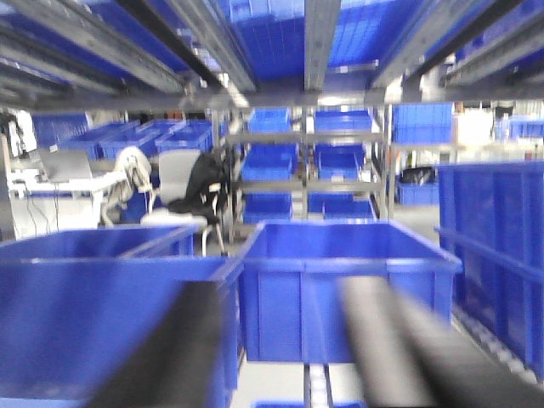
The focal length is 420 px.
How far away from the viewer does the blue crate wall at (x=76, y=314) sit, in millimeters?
That's 569mm.
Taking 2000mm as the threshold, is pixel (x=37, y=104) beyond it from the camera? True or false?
false
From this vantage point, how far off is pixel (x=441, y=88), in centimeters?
Somewhere near 106.4cm.
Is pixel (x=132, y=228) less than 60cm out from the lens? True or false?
false
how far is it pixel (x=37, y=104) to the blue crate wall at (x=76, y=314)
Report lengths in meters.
approx 0.886m
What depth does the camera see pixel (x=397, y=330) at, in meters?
The camera is 0.100m from pixel (x=397, y=330).
